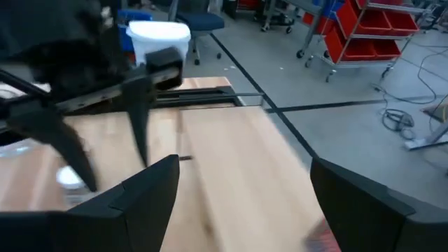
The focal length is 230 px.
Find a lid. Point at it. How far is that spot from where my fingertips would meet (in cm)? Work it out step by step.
Where the fingertips would meet: at (247, 166), depth ≈ 10.9 cm
Lid: at (150, 30), depth ≈ 162.1 cm
Forward = object depth − fingertip depth = 162.1 − 10.9 = 151.2 cm
Right of the fingertips ≈ -54.9 cm
Down from the fingertips ≈ -71.9 cm
Straight-line distance = √(forward² + right² + down²) = √(151.2² + (-54.9)² + (-71.9)²) = 176.2 cm
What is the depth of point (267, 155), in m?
0.425
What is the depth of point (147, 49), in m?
1.638
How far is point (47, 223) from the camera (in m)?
0.036
